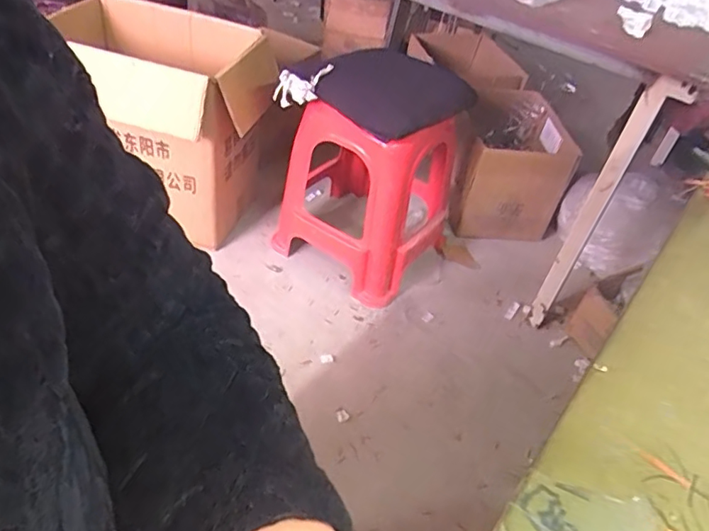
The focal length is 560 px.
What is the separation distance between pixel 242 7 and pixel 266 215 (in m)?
0.97

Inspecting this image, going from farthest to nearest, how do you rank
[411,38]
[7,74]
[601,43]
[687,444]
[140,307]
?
[411,38] → [601,43] → [687,444] → [140,307] → [7,74]

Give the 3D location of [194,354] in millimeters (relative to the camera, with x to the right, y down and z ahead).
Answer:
(-77, 43, 268)

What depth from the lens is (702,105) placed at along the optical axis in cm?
97.4

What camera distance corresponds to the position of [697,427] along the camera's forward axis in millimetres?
361

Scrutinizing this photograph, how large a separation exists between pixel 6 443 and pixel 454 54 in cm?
228.2

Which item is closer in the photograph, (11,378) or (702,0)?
(11,378)

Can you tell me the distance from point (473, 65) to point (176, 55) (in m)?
1.14

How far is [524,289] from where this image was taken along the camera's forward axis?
4.901ft

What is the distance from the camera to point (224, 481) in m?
0.21

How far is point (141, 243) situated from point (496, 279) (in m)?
1.38

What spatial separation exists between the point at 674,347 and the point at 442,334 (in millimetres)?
1026

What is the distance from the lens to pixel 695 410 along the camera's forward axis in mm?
371

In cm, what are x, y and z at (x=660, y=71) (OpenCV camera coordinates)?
(52.2, -33.2, 98.3)

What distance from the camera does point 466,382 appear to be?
129.8cm

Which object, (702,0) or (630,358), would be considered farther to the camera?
(702,0)

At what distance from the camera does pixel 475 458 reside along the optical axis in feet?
3.87

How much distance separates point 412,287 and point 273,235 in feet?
1.35

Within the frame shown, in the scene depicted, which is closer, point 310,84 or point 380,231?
point 310,84

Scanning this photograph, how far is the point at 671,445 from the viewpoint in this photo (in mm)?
350

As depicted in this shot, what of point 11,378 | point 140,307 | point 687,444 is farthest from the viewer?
point 687,444

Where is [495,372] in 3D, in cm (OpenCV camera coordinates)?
(32.8, 24.8, 132.2)

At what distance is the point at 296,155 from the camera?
1427 mm
